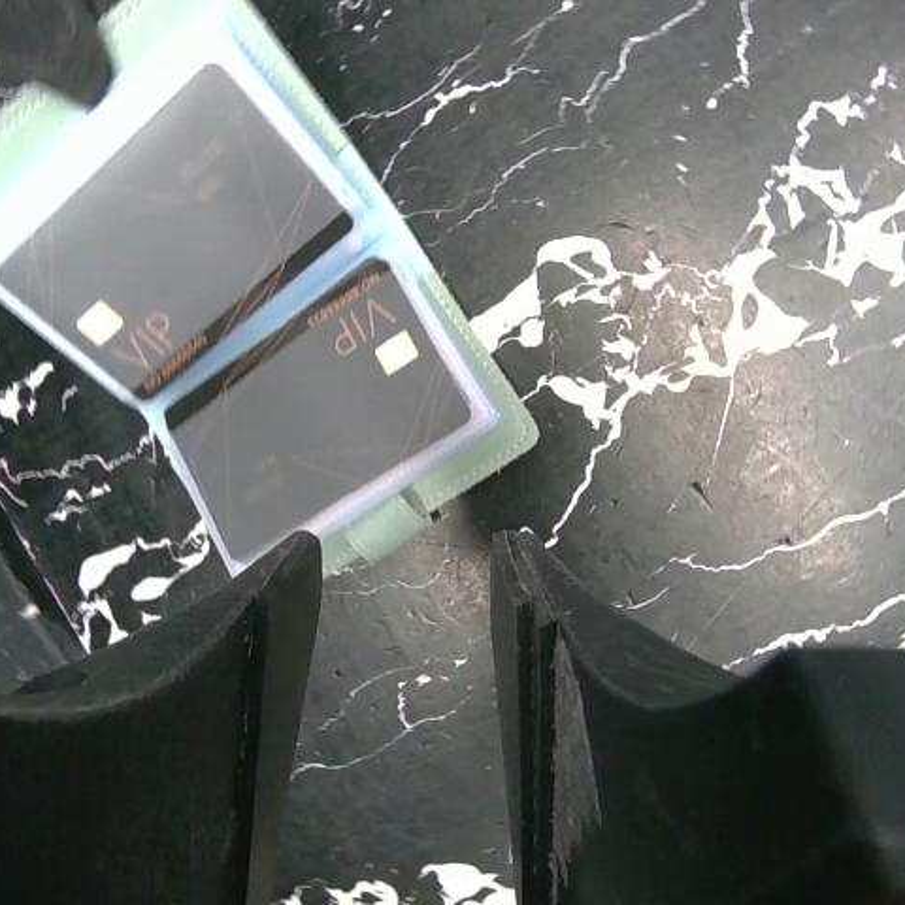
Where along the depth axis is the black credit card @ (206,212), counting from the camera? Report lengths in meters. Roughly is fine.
0.20 meters.
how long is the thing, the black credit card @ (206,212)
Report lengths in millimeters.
81 millimeters.
